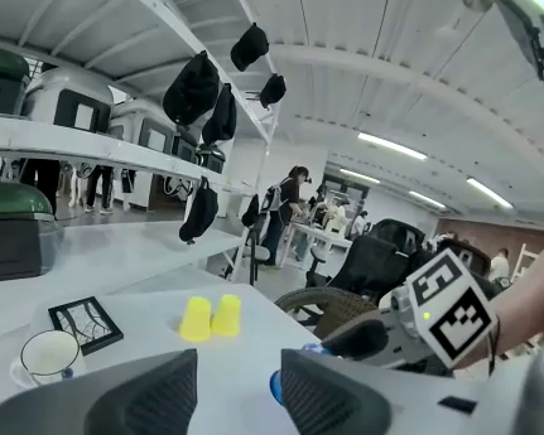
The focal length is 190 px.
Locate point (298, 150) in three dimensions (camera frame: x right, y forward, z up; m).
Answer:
(0.721, 5.150, 1.785)

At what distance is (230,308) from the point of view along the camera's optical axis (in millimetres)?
369

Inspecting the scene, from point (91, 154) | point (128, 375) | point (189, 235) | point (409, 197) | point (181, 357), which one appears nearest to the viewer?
point (128, 375)

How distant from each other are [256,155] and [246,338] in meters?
5.406

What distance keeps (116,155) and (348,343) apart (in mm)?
610

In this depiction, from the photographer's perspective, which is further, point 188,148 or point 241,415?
point 188,148

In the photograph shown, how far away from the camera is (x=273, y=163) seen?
17.124 feet

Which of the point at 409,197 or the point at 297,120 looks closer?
the point at 297,120

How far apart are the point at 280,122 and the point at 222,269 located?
12.792 ft

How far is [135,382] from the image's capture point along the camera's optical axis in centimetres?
4.7

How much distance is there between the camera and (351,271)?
3.631 ft

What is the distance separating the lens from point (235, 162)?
17.822 feet

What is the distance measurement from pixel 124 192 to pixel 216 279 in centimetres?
103.3

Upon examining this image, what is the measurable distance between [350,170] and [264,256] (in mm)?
4552

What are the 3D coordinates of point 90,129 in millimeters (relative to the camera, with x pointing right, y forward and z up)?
(-609, 479, 352)

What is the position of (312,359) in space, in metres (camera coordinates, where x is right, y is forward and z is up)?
(0.024, 0.083, -0.073)

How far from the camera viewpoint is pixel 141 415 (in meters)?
0.040

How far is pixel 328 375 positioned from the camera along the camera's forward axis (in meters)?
0.068

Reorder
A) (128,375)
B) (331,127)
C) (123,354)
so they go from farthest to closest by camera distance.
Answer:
(331,127)
(123,354)
(128,375)

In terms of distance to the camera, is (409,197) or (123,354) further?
(409,197)

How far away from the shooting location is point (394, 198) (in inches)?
210.66

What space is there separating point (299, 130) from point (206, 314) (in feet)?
16.256

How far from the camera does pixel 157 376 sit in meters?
0.057
